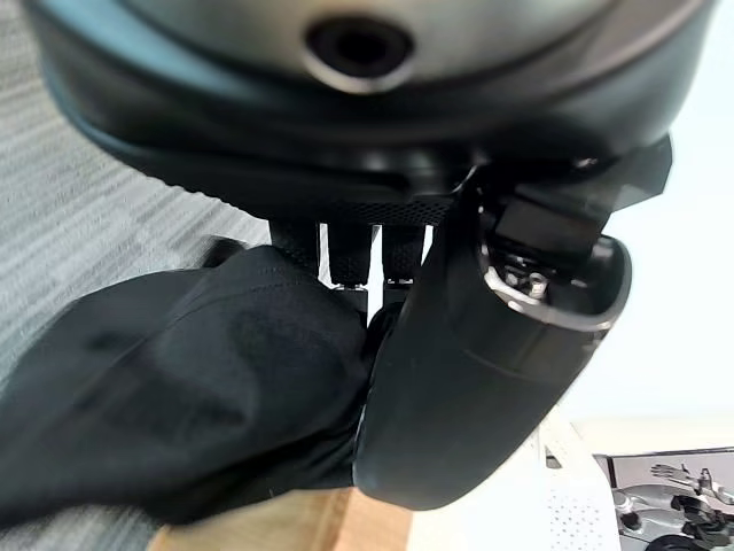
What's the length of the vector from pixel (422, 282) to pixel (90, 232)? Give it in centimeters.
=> 66.6
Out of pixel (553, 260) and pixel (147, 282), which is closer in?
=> pixel (553, 260)
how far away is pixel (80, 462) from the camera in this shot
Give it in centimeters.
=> 9.0
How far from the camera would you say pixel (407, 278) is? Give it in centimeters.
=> 13.7
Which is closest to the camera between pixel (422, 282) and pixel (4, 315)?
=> pixel (422, 282)
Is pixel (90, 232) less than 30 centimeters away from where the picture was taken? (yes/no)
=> No.
